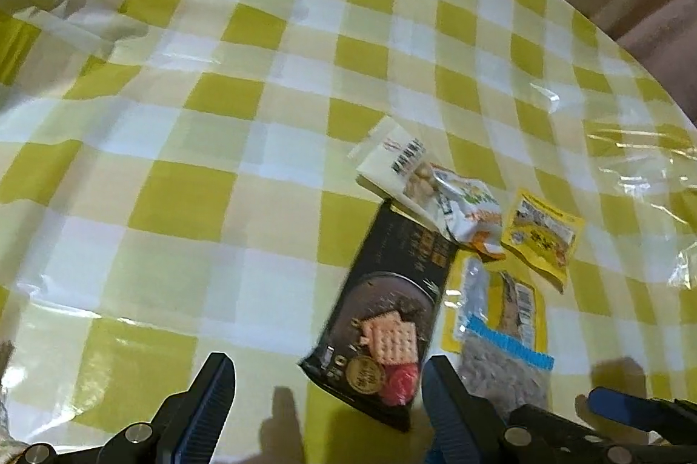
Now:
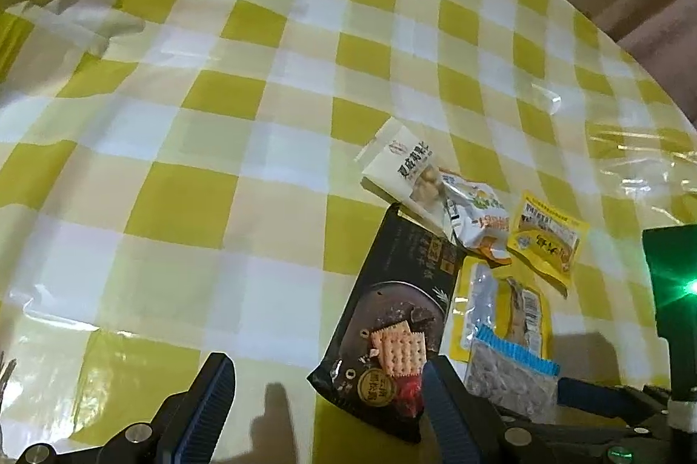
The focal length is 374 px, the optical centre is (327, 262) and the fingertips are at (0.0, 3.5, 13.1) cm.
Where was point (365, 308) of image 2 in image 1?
[356, 298]
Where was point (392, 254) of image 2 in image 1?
[383, 247]
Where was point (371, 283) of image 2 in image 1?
[362, 275]
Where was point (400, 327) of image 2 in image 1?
[390, 317]
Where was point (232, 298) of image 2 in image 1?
[228, 289]
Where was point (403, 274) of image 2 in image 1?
[395, 266]
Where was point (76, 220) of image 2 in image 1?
[81, 214]
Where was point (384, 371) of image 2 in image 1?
[374, 359]
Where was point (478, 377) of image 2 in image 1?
[468, 366]
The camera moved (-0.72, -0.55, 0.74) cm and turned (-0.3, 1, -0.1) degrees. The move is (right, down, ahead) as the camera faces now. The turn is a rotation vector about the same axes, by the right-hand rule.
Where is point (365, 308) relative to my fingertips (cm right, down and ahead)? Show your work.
In image 1: (356, 298)
Lens distortion: small
Without the rotation = (356, 298) rotated by (0.3, -1, 0.1) degrees = (349, 296)
Disparity in x = 349 - 365 = -16 px
Pixels from centre = 349 - 327 = 22 px
Depth = (focal length * move right - pixels from centre * move ahead) / disparity = (374 * (-0.72) - 22 * 0.74) / (-16) = (-269.28 - 16.28) / (-16) = -285.56 / (-16) = 17.8 cm
Right of the camera = (x - centre x) * depth / focal length = (365 - 327) * 17.8 / 374 = 1.8 cm
Down from the camera = (y - centre y) * depth / focal length = (308 - 262) * 17.8 / 374 = 2.2 cm
From the fingertips = (right, down, depth) - fingertips = (1.8, 2.2, 17.8) - (0.0, 3.5, 13.1) = (1.8, -1.3, 4.7) cm
If I closed now, would that point be between the fingertips? no
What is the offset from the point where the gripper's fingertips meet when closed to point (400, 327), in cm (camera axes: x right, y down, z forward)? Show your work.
In image 1: (390, 317)
Lens distortion: small
Without the rotation = (390, 317) rotated by (0.3, -1, 0.1) degrees = (383, 315)
Disparity in x = 383 - 400 = -17 px
Pixels from centre = 383 - 327 = 56 px
Depth = (focal length * move right - pixels from centre * move ahead) / disparity = (374 * (-0.72) - 56 * 0.74) / (-17) = (-269.28 - 41.44) / (-17) = -310.72 / (-17) = 18.3 cm
Right of the camera ~ 3.7 cm
Down from the camera ~ 3.3 cm
From the fingertips = (right, down, depth) - fingertips = (3.7, 3.3, 18.3) - (0.0, 3.5, 13.1) = (3.7, -0.2, 5.2) cm
If I closed now, would that point be between the fingertips? no
